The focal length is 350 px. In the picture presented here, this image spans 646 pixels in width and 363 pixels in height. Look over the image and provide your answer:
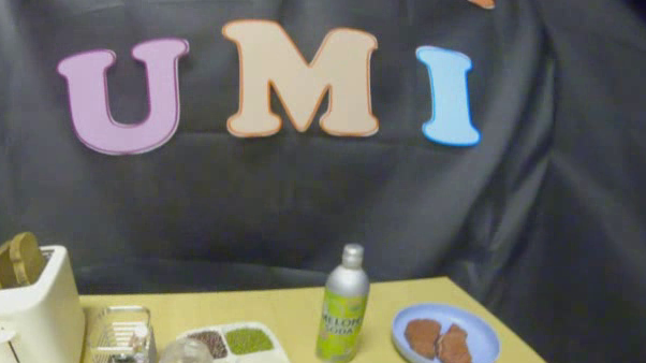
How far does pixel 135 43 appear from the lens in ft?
2.079

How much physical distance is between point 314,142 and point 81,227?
1.808 feet

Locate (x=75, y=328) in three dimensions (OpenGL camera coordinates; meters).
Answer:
(-0.342, -0.219, -0.358)

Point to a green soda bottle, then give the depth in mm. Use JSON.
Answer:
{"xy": [343, 306], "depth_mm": 406}

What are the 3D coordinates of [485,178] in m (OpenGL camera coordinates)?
(0.429, 0.035, -0.864)

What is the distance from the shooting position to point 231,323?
47.3 cm

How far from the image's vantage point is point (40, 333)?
25.6 cm

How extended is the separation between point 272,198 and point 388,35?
1.802ft

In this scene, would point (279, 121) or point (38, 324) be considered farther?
point (279, 121)

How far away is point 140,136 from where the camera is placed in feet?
2.145

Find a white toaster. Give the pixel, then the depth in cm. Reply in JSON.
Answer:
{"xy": [26, 328], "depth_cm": 24.3}

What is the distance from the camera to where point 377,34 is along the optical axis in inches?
31.13

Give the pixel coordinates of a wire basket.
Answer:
(123, 351)

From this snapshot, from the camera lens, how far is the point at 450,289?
71.3 centimetres

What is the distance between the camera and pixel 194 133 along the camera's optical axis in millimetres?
688

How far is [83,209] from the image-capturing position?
0.624 meters

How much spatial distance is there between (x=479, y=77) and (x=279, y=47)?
538 millimetres

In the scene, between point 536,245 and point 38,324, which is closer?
point 38,324

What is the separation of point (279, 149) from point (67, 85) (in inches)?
19.48

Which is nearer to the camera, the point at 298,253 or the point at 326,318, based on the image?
the point at 326,318
